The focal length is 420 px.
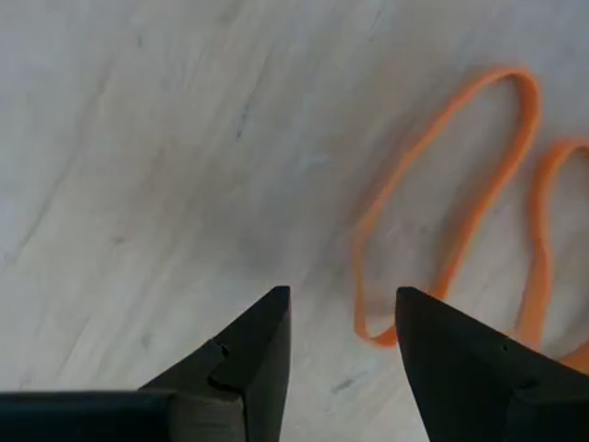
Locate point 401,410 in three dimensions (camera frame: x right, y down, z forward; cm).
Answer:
(3.6, 6.3, 13.7)

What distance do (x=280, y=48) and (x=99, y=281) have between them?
3.06 inches

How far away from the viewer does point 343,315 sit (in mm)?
122

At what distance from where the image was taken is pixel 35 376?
127 millimetres

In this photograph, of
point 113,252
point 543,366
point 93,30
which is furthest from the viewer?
point 113,252

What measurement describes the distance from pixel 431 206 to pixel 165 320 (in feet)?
0.27

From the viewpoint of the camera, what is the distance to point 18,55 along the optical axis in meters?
0.09

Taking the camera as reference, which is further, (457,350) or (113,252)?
(113,252)

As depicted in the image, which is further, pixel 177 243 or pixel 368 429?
pixel 368 429

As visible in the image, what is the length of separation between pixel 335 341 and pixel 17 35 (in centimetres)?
11.0

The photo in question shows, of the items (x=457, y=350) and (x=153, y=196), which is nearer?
(x=457, y=350)

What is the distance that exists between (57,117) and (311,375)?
0.10 meters

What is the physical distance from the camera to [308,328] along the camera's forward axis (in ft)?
0.41

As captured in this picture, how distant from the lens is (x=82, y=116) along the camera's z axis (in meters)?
0.10

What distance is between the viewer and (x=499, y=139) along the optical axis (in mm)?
103

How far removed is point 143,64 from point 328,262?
0.218 feet

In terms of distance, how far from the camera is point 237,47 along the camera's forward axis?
0.09 metres

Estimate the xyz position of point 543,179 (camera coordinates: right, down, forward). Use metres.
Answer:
(0.064, -0.011, 0.106)

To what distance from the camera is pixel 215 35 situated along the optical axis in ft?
0.30

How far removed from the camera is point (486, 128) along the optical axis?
0.10 m

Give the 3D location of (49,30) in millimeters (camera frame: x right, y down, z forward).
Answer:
(-53, -41, 92)

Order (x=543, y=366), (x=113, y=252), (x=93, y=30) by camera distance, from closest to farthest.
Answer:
(x=543, y=366) → (x=93, y=30) → (x=113, y=252)
